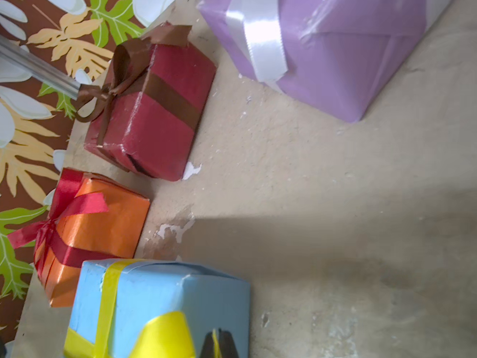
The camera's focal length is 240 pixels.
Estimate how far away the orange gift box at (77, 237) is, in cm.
26.9
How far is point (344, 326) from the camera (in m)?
0.144
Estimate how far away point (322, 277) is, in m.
0.158
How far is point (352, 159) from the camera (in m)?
0.164
